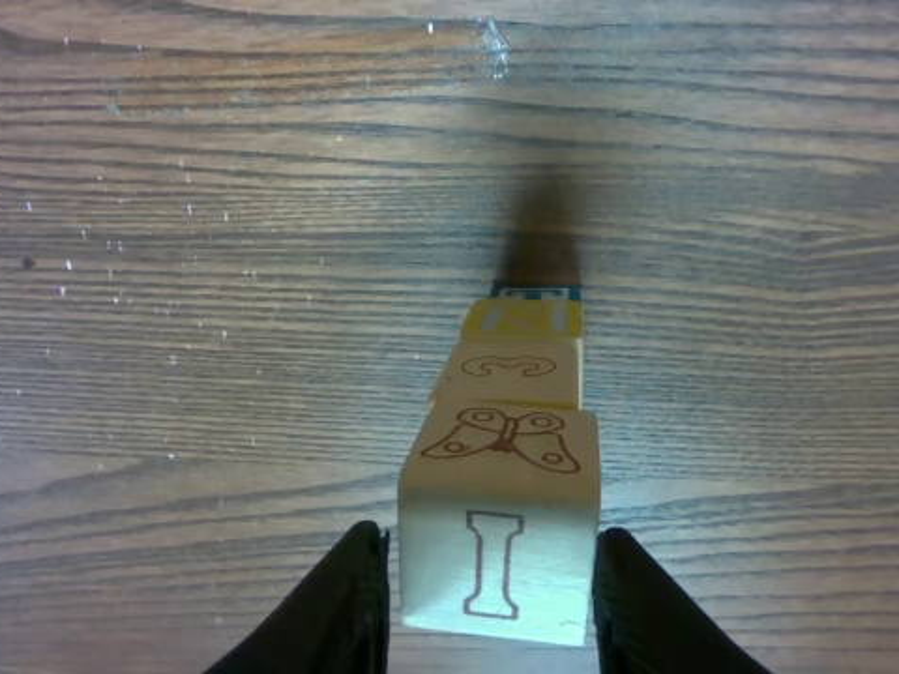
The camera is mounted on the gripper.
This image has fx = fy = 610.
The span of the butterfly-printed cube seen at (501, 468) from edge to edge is 2.9 cm.
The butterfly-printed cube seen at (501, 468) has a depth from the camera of 9.4 cm.
